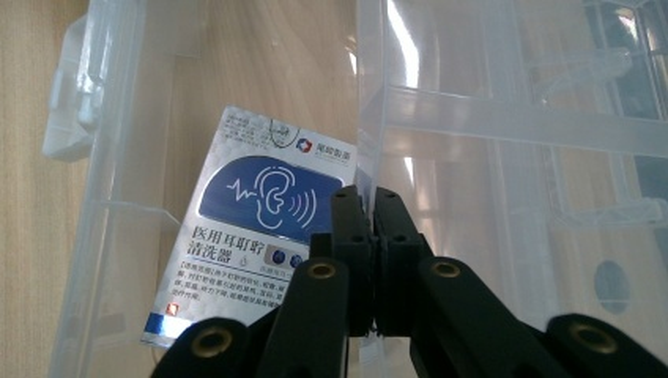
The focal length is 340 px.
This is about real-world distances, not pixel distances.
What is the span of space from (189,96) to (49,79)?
0.079m

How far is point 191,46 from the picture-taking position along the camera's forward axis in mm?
241

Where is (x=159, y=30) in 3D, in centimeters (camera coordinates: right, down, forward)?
(-12.0, -10.9, 23.5)

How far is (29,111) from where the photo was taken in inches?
7.90

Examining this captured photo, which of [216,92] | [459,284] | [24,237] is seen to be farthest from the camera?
[216,92]

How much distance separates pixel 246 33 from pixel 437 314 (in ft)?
0.828

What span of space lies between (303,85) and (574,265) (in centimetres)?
25.1

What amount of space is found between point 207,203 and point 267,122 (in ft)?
0.233

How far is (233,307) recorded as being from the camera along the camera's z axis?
0.220 meters

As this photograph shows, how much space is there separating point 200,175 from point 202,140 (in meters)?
0.024

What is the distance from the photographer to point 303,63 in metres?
0.267

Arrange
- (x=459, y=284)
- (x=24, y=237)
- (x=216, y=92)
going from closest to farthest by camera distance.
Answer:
(x=459, y=284) < (x=24, y=237) < (x=216, y=92)

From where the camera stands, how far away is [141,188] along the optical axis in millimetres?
214

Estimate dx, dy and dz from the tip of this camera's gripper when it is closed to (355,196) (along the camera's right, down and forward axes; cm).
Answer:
(-0.1, -0.4, 0.2)

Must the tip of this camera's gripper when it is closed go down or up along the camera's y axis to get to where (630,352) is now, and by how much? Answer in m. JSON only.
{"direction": "down", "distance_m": 0.019}

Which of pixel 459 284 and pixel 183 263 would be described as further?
pixel 183 263

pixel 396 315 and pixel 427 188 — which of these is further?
pixel 427 188

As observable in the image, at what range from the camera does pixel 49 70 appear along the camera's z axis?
208 millimetres

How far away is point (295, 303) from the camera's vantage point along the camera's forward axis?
63mm

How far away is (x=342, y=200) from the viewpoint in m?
0.109

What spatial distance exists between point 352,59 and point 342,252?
237 millimetres

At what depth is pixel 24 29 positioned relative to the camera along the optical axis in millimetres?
208

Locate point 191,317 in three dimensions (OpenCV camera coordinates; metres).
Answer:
(-0.088, 0.080, 0.212)

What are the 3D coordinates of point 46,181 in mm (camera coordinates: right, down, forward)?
(-166, -4, 197)

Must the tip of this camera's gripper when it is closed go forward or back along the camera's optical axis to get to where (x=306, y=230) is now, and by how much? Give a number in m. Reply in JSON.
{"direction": "forward", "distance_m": 0.129}

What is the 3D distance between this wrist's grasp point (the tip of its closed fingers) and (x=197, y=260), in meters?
0.148

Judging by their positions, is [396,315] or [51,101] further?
[51,101]
